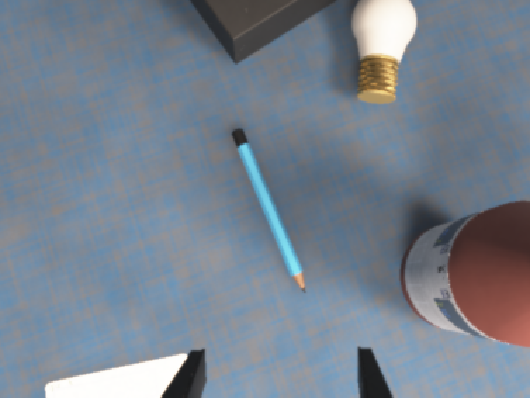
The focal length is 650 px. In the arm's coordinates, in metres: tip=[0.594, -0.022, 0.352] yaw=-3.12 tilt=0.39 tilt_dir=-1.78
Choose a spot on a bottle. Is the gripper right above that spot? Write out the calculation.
Bottle: at (513, 274)
Where the gripper would land: (266, 313)
Gap right in the image ~ 0.101 m
Gap up in the image ~ 0.020 m
Image right, in the arm's axes = (cos(yaw), sin(yaw)) = (cos(-3.12), sin(-3.12)) = (-1.000, -0.022)
Image up, in the arm's axes = (-sin(yaw), cos(yaw)) = (0.022, -1.000)
Move = gap right * image right + gap up * image up = 0.101 * (-1.000, -0.022) + 0.020 * (0.022, -1.000) = (-0.101, -0.022) m
New position = tip + move = (0.594, -0.022) + (-0.101, -0.022) = (0.493, -0.044) m
Length of the move = sqrt((-0.101)**2 + (-0.022)**2) = 0.103 m
Lined up (within 0.02 m)? 0.103 >= 0.02, so no
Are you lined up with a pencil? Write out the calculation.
Pencil: at (269, 207)
Where the gripper would land: (266, 313)
Gap right in the image ~ 0.001 m
Gap up in the image ~ 0.066 m
Image right, in the arm's axes = (cos(yaw), sin(yaw)) = (cos(-3.12), sin(-3.12)) = (-1.000, -0.022)
Image up, in the arm's axes = (-sin(yaw), cos(yaw)) = (0.022, -1.000)
Move = gap right * image right + gap up * image up = 0.001 * (-1.000, -0.022) + 0.066 * (0.022, -1.000) = (0.000, -0.066) m
New position = tip + move = (0.594, -0.022) + (0.000, -0.066) = (0.594, -0.088) m
Length of the move = sqrt(0.000**2 + (-0.066)**2) = 0.066 m
Lined up (within 0.02 m)? 0.066 >= 0.02, so no
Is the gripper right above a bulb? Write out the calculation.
Bulb: at (381, 41)
Where the gripper would land: (266, 313)
Gap right in the image ~ 0.074 m
Gap up in the image ~ 0.168 m
Image right, in the arm's axes = (cos(yaw), sin(yaw)) = (cos(-3.12), sin(-3.12)) = (-1.000, -0.022)
Image up, in the arm's axes = (-sin(yaw), cos(yaw)) = (0.022, -1.000)
Move = gap right * image right + gap up * image up = 0.074 * (-1.000, -0.022) + 0.168 * (0.022, -1.000) = (-0.070, -0.170) m
New position = tip + move = (0.594, -0.022) + (-0.070, -0.170) = (0.524, -0.192) m
Length of the move = sqrt((-0.070)**2 + (-0.170)**2) = 0.184 m
Lined up (within 0.02 m)? 0.184 >= 0.02, so no
